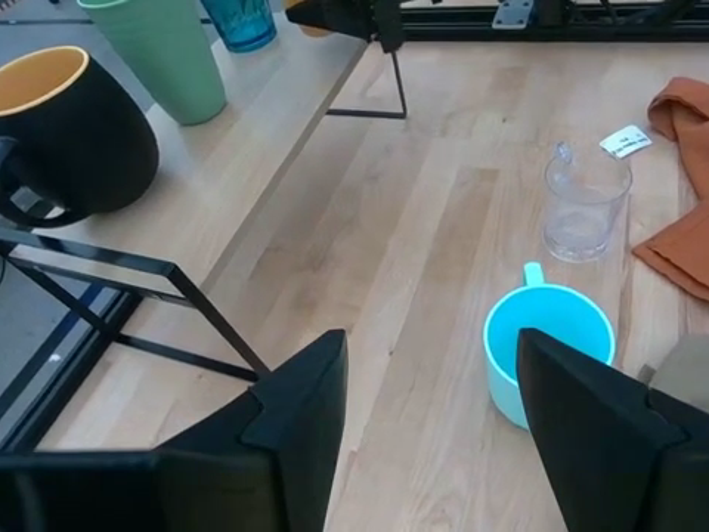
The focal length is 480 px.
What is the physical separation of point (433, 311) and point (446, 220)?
0.117 m

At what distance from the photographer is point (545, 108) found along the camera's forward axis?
1.963 feet

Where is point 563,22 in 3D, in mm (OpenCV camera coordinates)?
(305, -355, 675)

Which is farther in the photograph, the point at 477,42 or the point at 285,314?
the point at 477,42

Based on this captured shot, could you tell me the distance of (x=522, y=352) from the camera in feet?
0.329

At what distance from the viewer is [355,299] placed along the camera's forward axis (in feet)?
1.589

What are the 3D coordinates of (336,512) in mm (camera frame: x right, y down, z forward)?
(-14, 190, 367)

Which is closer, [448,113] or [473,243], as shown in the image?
[473,243]

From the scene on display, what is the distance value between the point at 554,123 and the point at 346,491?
0.482 metres

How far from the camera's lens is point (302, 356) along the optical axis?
91mm

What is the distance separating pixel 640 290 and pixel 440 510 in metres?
0.262

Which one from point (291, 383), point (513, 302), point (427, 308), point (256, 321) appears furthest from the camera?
point (256, 321)

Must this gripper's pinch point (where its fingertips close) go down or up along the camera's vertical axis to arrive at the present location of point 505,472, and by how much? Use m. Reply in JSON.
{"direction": "down", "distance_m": 0.137}

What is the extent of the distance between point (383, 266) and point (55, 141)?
0.975 feet

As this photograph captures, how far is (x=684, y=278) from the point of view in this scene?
40.5cm

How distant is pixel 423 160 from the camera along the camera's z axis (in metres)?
0.589

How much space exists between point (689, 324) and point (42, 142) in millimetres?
520

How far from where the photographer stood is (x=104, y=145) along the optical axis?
368 mm

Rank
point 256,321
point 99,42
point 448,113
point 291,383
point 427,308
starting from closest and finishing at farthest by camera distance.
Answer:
point 291,383 < point 427,308 < point 256,321 < point 448,113 < point 99,42

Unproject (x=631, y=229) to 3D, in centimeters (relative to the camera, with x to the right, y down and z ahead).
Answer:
(27.7, -3.6, 45.7)

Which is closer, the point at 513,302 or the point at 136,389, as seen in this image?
the point at 513,302

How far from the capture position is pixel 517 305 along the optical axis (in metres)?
0.346

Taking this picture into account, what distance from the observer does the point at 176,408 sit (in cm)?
45.7

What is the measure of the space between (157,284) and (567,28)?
660 mm

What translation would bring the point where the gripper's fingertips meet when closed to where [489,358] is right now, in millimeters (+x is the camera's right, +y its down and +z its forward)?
(73, 42, 209)

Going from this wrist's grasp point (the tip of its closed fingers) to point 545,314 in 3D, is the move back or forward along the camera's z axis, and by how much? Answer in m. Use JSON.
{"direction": "forward", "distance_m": 0.246}

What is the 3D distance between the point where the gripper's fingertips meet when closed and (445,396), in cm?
31.2
